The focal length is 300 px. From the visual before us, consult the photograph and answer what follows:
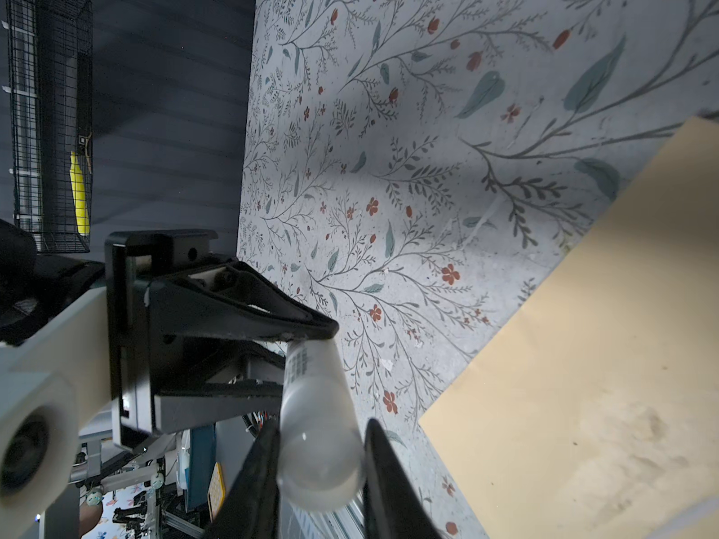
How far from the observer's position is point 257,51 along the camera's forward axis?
572 mm

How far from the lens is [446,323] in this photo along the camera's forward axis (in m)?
0.23

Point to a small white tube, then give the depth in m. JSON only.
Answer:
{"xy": [317, 420], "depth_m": 0.082}

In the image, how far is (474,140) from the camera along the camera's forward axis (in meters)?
0.21

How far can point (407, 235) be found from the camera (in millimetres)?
262

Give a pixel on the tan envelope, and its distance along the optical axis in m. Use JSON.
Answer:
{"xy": [607, 373], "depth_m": 0.160}

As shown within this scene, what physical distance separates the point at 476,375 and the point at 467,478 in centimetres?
6.8

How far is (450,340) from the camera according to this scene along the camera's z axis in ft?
0.76

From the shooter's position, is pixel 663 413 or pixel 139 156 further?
pixel 139 156

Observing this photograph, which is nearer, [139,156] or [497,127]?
[497,127]

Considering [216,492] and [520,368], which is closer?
[520,368]

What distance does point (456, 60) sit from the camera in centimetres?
22.6

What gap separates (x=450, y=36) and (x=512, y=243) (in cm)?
15.3

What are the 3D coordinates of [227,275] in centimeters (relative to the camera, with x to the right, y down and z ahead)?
(-7.2, 0.3, 15.6)

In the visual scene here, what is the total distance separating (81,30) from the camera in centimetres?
46.5

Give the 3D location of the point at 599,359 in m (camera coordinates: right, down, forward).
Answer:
(0.114, 0.041, 0.163)

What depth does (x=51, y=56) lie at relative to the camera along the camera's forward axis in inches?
17.88

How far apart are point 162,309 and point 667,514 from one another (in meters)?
0.23

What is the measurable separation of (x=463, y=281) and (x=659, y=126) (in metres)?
0.12
